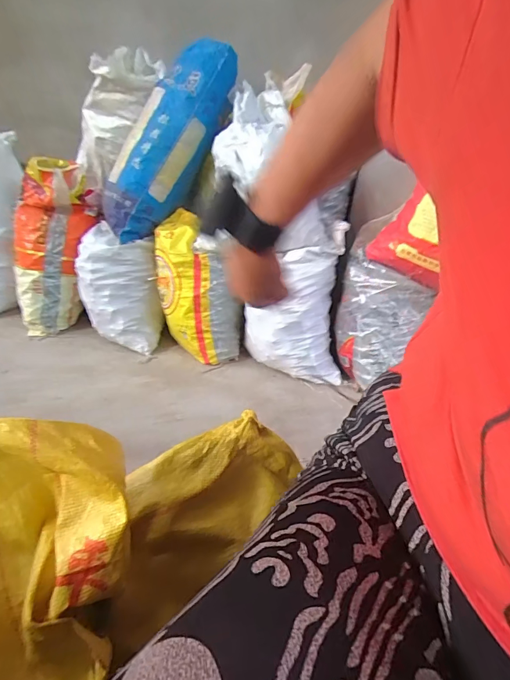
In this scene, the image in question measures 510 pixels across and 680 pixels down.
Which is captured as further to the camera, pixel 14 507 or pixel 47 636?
pixel 14 507

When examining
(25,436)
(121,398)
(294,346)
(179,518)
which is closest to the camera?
(25,436)

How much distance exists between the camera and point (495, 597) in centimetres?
19.7

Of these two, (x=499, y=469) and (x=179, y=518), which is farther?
(x=179, y=518)

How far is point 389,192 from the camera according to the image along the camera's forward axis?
1266 mm

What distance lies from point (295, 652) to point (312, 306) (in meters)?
1.07

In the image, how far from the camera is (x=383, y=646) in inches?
7.26

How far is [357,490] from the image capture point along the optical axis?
0.28 metres

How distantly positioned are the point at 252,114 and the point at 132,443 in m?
1.00

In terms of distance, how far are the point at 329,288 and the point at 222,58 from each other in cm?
73.9

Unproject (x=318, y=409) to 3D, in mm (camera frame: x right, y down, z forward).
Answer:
(178, 195, 1100)

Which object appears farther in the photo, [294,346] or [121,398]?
[294,346]

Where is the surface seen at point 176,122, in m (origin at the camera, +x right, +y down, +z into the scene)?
(-0.233, -0.643, 1.159)

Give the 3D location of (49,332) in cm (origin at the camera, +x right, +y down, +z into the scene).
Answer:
(-67.3, -2.6, 128.2)

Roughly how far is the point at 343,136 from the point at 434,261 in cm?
77.1

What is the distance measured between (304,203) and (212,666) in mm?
375

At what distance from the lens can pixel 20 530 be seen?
38.4cm

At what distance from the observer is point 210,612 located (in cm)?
18.2

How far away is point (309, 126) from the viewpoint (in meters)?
0.37

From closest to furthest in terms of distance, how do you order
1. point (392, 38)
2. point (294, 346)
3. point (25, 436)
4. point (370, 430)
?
point (392, 38) < point (370, 430) < point (25, 436) < point (294, 346)

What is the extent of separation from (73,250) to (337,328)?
2.868 ft

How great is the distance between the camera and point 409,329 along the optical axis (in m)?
1.16

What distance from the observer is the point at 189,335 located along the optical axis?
1245 mm
